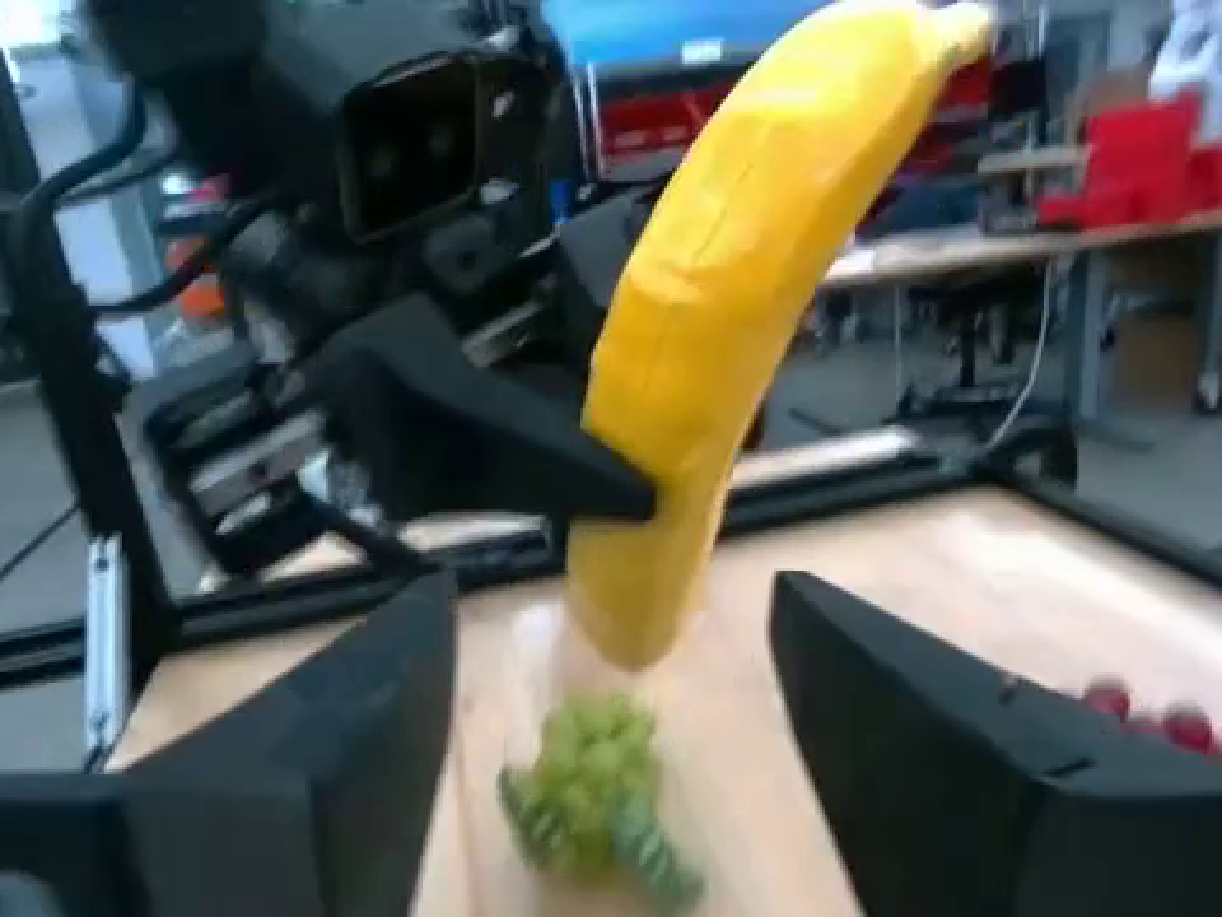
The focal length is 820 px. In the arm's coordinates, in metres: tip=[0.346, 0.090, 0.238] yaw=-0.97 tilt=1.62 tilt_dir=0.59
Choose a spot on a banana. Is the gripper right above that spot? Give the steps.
Banana: pixel (734, 332)
Going straight down, the gripper lands: below the picture
Error right in the picture ≈ 0.032 m
Error up in the picture ≈ 0.057 m
Picture right, in the arm's axes = (cos(yaw), sin(yaw)) = (cos(-0.97), sin(-0.97)) = (0.565, -0.825)
Picture up, in the arm's axes = (-sin(yaw), cos(yaw)) = (0.825, 0.565)
Move = error right × picture right + error up × picture up = 0.032 × (0.565, -0.825) + 0.057 × (0.825, 0.565) = (0.065, 0.006) m
Goal = tip + move = (0.346, 0.090) + (0.065, 0.006) = (0.411, 0.096) m
Distance to move = √(0.065² + 0.006²) = 0.065 m
Lined up (within 0.02 m)? 0.065 ≥ 0.02, so no
